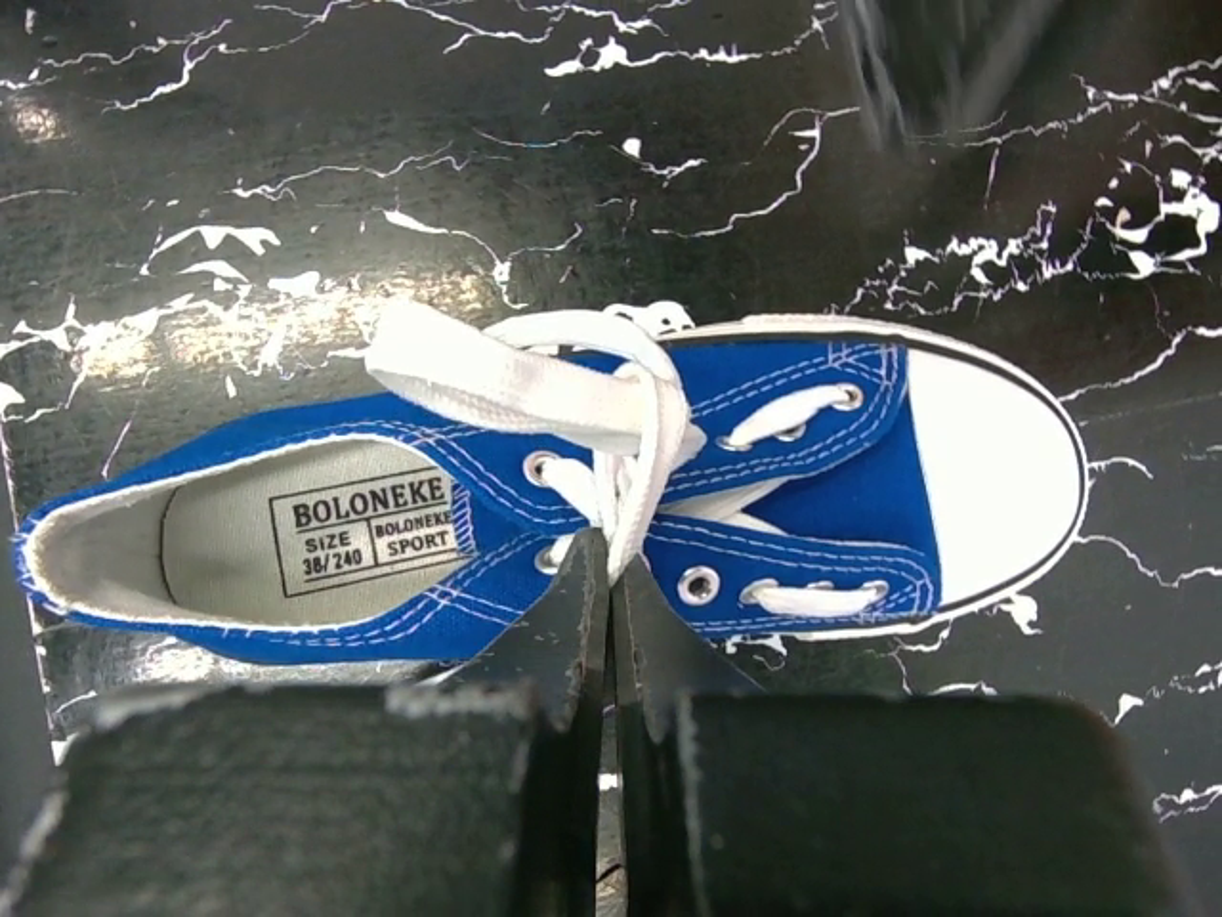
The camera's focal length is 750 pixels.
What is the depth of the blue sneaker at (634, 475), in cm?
17.6
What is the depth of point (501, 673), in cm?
8.3
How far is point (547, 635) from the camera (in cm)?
9.6
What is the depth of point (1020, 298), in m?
0.245
